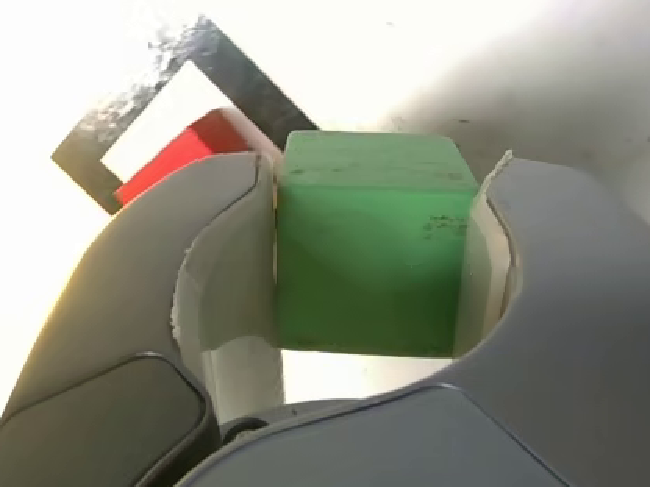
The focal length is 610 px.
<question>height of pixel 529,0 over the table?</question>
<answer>Its height is 0.0 centimeters.</answer>
